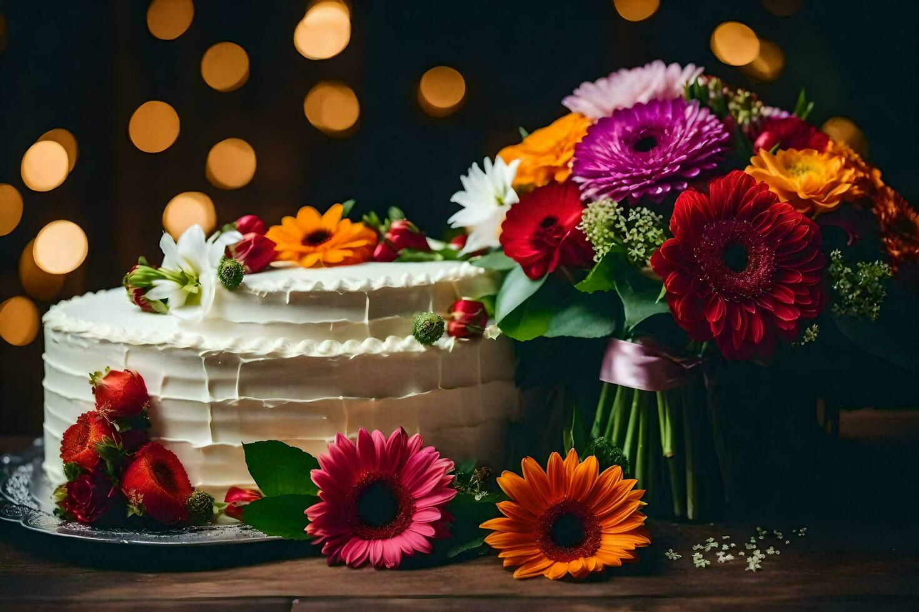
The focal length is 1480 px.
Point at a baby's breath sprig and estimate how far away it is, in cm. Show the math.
Position in the image: (622, 230)
Opposite edges: (581, 219), (664, 240)
Span in the image = √((664 − 581)² + (240 − 219)²) = 86 px
True span ≈ 5.2 cm
Depth = focal length × true span / span in the image = 1480 × 5.2 / 86 = 89.5 cm
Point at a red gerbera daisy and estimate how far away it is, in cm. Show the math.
Position in the image: (741, 266)
Opposite edges: (711, 182), (770, 350)
Span in the image = √((770 − 711)² + (350 − 182)²) = 178 px
True span ≈ 10.3 cm
Depth = focal length × true span / span in the image = 1480 × 10.3 / 178 = 85.6 cm
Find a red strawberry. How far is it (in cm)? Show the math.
Position in the image: (157, 484)
Opposite edges: (140, 448), (176, 522)
Span in the image = √((176 − 140)² + (522 − 448)²) = 82 px
True span ≈ 4.9 cm
Depth = focal length × true span / span in the image = 1480 × 4.9 / 82 = 88.4 cm
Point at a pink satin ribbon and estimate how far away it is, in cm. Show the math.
Position in the image: (645, 366)
Opposite edges: (603, 361), (695, 373)
Span in the image = √((695 − 603)² + (373 − 361)²) = 93 px
True span ≈ 5.6 cm
Depth = focal length × true span / span in the image = 1480 × 5.6 / 93 = 89.1 cm
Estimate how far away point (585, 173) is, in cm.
90.7
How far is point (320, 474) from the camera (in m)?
0.84
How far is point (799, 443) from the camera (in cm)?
93.5
